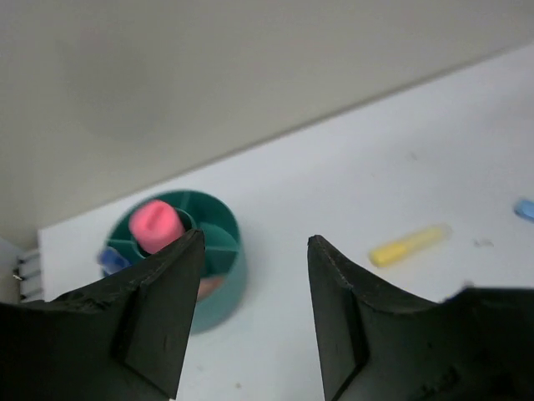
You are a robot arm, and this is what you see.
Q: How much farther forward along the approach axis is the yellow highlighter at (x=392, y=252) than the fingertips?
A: The along-axis distance from the fingertips to the yellow highlighter at (x=392, y=252) works out to 5.5 in.
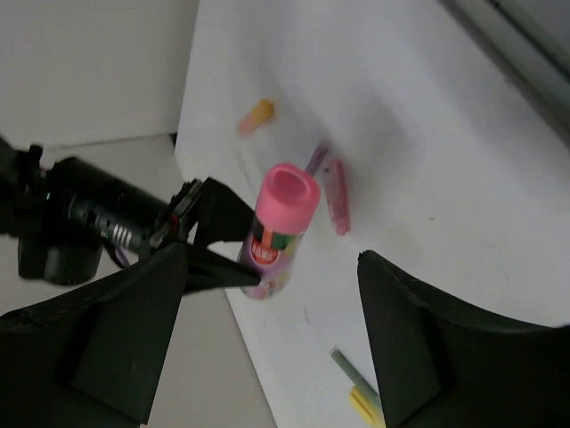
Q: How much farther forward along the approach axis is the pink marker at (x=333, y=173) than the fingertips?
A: The along-axis distance from the fingertips to the pink marker at (x=333, y=173) works out to 7.7 in.
